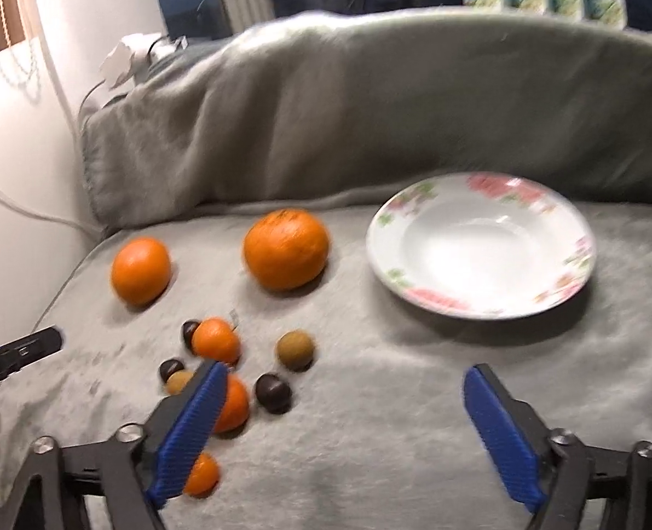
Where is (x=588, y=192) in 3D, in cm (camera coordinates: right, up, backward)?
(27.4, 7.9, -26.9)

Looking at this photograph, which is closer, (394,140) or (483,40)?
(483,40)

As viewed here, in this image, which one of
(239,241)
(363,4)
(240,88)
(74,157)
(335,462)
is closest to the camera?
(335,462)

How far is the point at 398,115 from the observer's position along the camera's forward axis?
287 millimetres

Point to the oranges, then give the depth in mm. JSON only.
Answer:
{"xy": [286, 250], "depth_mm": 252}

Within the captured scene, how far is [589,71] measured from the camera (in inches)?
7.73

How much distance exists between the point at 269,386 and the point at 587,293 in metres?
0.236

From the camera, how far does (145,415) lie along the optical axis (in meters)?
0.208

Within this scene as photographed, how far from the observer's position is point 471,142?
0.955 ft

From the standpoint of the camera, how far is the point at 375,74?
0.864 feet

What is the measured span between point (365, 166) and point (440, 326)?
0.629 feet

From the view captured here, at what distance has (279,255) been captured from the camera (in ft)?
0.827

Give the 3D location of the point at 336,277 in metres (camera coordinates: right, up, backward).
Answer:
(0.009, -0.010, -0.280)

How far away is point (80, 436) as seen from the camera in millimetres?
199

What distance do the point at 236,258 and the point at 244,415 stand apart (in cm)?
18.2

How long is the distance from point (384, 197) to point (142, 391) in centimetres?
29.8

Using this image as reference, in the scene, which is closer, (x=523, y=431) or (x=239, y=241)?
(x=523, y=431)

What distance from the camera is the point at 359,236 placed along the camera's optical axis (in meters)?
0.315
